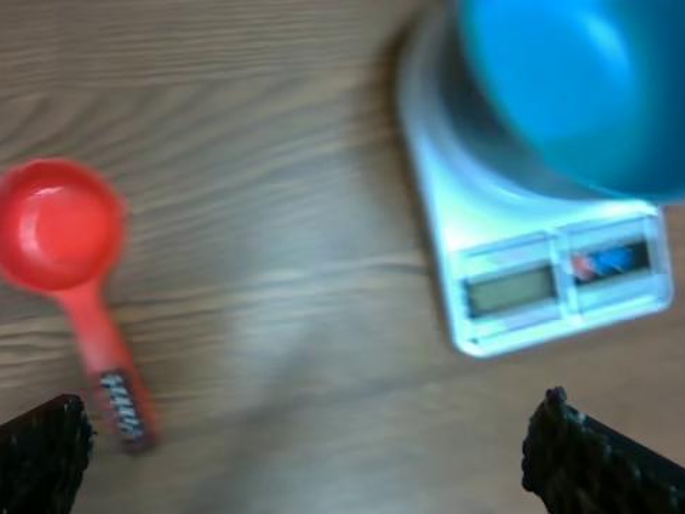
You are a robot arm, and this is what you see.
[INFO] forward TCP travel left to the red scoop near (54,234): 5.9 inches
[INFO] the red scoop near (54,234) horizontal side vs hand: left
